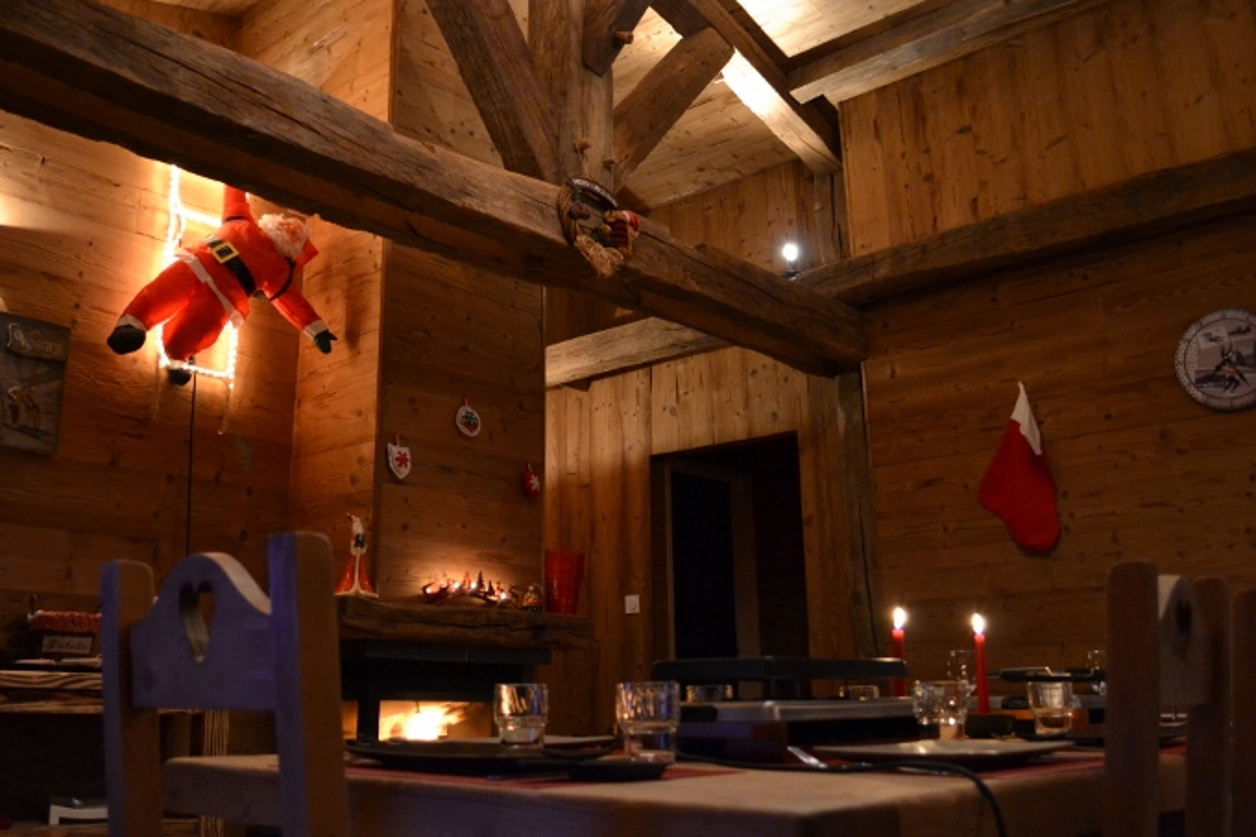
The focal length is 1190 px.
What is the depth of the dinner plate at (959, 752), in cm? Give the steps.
Edge pixels: (815, 749), (1067, 749)
True size: about 28.2 cm
Apparent size = 1067 - 815 = 252 px
Distance from the camera = focal length * true size / apparent size = 1190 * 28.2 / 252 = 133.2 cm
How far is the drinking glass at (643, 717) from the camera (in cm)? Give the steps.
Edge pixels: (649, 680), (649, 760)
True size: about 9.4 cm
Apparent size = 760 - 680 = 80 px
Distance from the camera = focal length * true size / apparent size = 1190 * 9.4 / 80 = 139.8 cm
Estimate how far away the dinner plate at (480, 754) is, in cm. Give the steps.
Edge pixels: (346, 750), (612, 750)
True size: about 29.0 cm
Apparent size = 612 - 346 = 266 px
Distance from the camera = focal length * true size / apparent size = 1190 * 29.0 / 266 = 129.7 cm
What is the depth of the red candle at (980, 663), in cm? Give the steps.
Edge pixels: (977, 612), (982, 714)
True size: about 19.5 cm
Apparent size = sqrt((982 - 977)^2 + (714 - 612)^2) = 102 px
Distance from the camera = focal length * true size / apparent size = 1190 * 19.5 / 102 = 227.5 cm
